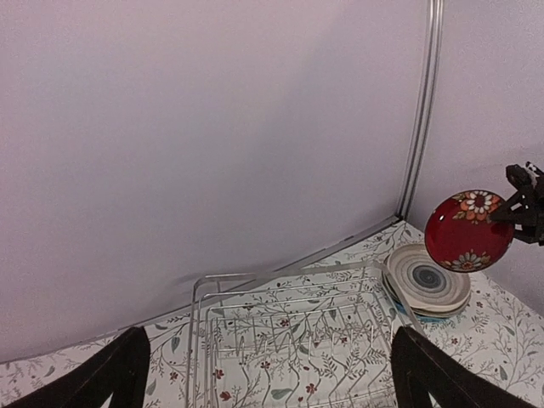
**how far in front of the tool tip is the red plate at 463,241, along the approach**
26.4 centimetres.

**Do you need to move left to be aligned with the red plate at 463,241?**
No.

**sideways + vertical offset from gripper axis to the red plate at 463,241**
Right by 31.1 centimetres / down by 14.2 centimetres.

